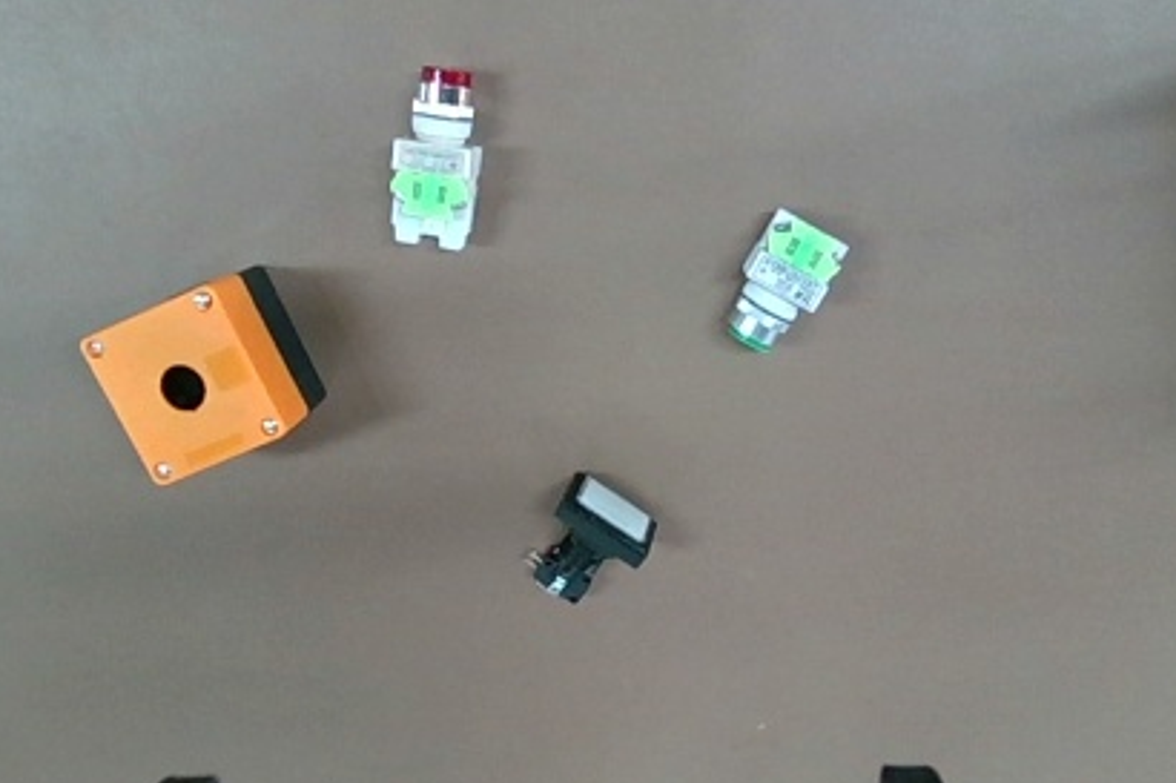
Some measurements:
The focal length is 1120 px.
**Question:** Based on the image, is the orange box at column 207, row 380 more than 20 cm across?
**Answer:** No

**Question:** Imagine someone sliding the orange box at column 207, row 380 over to the red button. Right or left, in the image?
**Answer:** Right

**Question:** is the red button down or up from the orange box at column 207, row 380 in the photo? one word answer
**Answer:** Up

